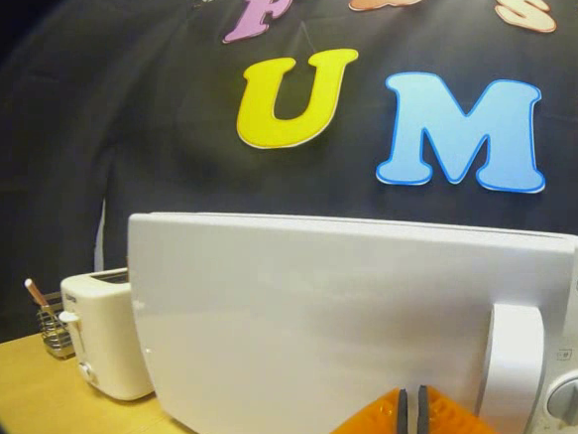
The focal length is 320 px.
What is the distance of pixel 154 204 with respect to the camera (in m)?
0.871

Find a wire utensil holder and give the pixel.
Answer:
(54, 330)

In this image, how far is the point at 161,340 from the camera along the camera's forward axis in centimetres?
24.0

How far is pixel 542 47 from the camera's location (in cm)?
53.4

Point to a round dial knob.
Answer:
(573, 396)

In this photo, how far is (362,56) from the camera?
70.8 centimetres

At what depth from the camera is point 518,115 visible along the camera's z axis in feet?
1.744

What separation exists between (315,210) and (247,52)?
2.049 feet

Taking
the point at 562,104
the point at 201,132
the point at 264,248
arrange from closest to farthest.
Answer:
the point at 264,248
the point at 562,104
the point at 201,132

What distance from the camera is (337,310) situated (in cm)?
14.9

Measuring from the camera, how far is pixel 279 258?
168 millimetres

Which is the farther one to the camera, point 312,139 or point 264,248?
point 312,139

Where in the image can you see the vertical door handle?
(513, 372)

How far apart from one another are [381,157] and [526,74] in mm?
422

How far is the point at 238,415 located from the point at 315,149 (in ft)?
1.991

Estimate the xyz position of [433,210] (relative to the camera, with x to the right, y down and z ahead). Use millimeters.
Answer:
(272, -19, 574)

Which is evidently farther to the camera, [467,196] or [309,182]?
[309,182]

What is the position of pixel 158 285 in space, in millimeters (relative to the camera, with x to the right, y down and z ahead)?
(-104, 52, 232)

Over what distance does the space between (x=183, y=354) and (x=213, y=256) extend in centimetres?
10.1

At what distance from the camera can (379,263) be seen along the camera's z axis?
13.9 cm
